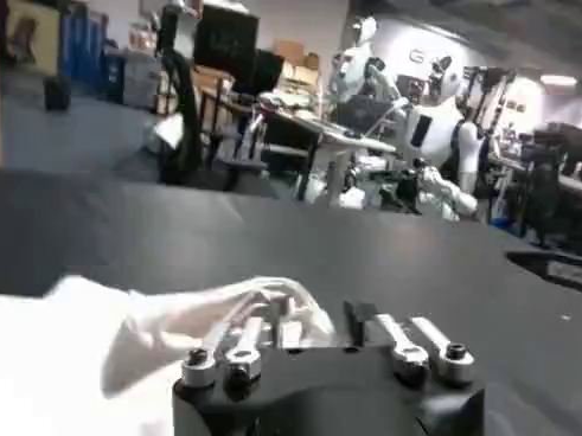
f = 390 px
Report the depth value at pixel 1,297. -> 28.4 centimeters
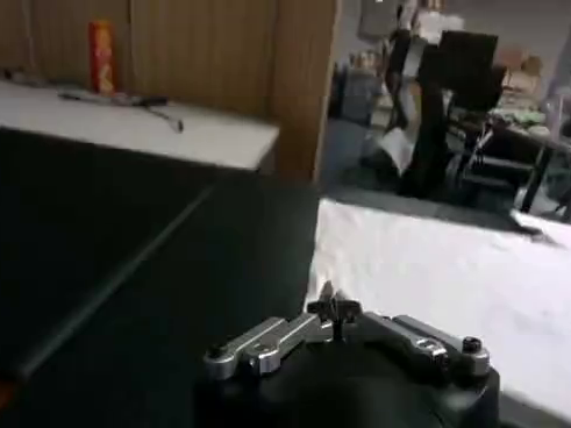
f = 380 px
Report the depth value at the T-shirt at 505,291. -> 43.8 centimeters
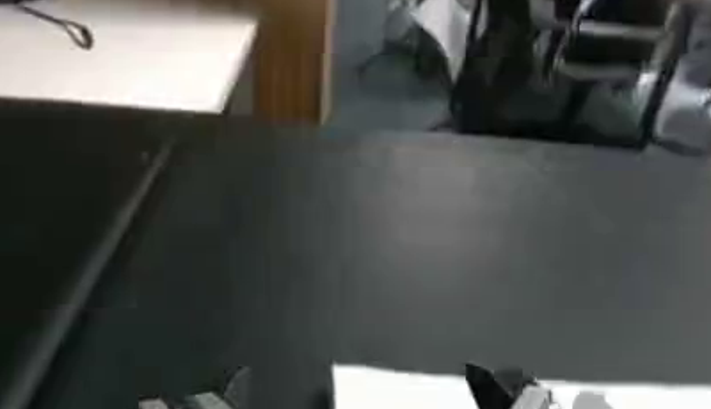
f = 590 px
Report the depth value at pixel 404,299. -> 40.3 centimeters
